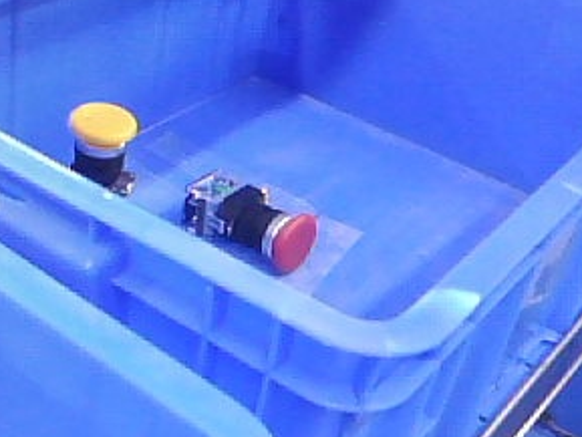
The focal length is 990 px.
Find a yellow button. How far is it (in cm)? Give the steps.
Pixel: (101, 123)
Edge pixels: (71, 125), (137, 125)
Apparent span = 137 - 71 = 66 px
Actual span ≈ 3.7 cm
Depth = focal length · actual span / apparent span = 990 · 3.7 / 66 = 55.5 cm
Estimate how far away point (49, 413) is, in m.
0.311
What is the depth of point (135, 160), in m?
0.672
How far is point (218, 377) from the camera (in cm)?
34.5
